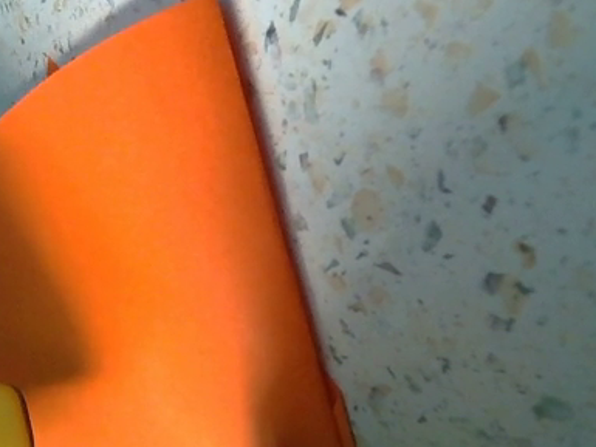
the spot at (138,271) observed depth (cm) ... 10.2
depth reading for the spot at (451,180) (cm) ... 6.3
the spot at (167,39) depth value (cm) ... 8.5
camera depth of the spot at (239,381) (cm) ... 9.1
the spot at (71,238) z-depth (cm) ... 11.5
